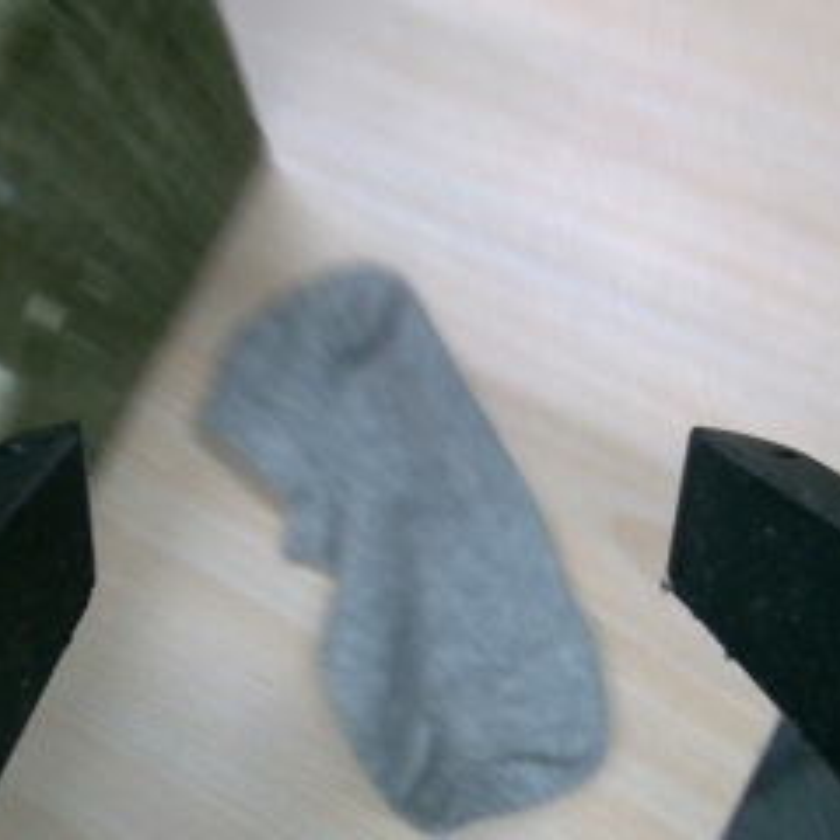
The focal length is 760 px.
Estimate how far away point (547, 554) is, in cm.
20.3
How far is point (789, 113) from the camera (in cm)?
20.8
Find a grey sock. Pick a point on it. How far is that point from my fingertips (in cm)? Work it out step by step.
Where the fingertips would meet: at (373, 463), depth: about 11.2 cm
Grey sock: at (460, 659), depth: about 20.2 cm
Ahead = object depth - fingertip depth = 20.2 - 11.2 = 9.0 cm
Right of the fingertips: about 3.0 cm
Down from the fingertips: about 5.7 cm
Straight-line distance = sqrt(ahead^2 + right^2 + down^2) = sqrt(9.0^2 + 3.0^2 + 5.7^2) = 11.1 cm
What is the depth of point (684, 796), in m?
0.20
